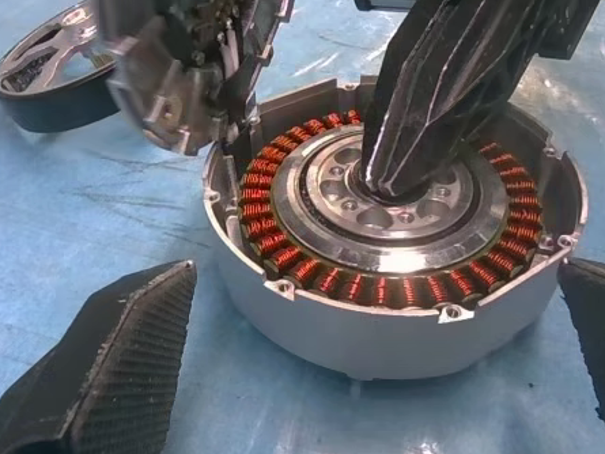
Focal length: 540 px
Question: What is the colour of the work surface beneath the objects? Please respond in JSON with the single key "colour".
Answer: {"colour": "blue"}

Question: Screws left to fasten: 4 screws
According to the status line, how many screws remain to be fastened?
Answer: There are 4 screws left to fasten.

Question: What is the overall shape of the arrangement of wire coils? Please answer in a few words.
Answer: A circular ring

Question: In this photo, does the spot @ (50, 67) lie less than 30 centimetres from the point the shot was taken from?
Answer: Yes

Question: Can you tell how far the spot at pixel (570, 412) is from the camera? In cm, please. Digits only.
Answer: 12

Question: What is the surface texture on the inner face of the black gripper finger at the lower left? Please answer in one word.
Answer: Ridged

